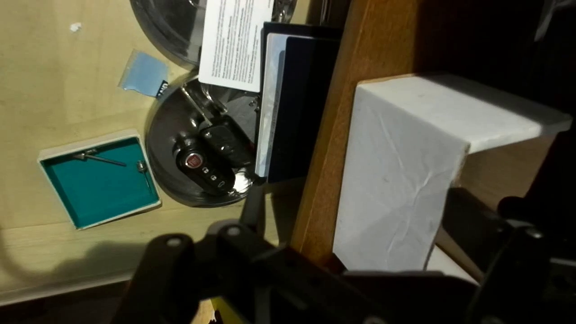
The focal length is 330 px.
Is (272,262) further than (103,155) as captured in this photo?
No

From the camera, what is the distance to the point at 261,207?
141 mm

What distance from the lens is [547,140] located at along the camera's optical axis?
19.2 centimetres

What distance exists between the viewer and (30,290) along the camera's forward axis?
22.4cm

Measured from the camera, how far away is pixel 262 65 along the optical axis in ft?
0.894

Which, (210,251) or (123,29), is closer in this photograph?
(210,251)

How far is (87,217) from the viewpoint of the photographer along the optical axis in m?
0.281

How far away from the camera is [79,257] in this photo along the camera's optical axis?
9.99 inches

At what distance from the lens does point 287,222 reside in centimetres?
37.2

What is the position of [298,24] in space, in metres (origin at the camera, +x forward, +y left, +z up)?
(0.265, -0.006, 0.112)

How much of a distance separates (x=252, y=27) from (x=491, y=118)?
0.186 meters

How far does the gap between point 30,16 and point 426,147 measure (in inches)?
9.96

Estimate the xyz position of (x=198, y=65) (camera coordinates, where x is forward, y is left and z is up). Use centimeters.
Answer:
(26.7, 7.4, 8.0)

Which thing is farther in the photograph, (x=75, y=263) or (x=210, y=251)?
(x=75, y=263)

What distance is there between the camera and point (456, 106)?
0.177 metres

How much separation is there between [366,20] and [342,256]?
0.571 ft

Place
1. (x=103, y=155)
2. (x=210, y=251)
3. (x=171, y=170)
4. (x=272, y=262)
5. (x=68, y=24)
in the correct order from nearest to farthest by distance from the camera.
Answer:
(x=272, y=262) → (x=210, y=251) → (x=68, y=24) → (x=103, y=155) → (x=171, y=170)

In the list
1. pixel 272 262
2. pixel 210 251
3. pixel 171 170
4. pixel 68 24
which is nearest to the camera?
pixel 272 262

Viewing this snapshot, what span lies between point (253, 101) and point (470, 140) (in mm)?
190

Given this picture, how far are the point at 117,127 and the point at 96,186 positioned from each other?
0.177 feet

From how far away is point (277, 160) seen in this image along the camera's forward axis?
0.954 ft

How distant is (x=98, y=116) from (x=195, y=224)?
12.6 centimetres

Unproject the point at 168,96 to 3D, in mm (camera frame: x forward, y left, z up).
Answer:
(254, 93, 52)
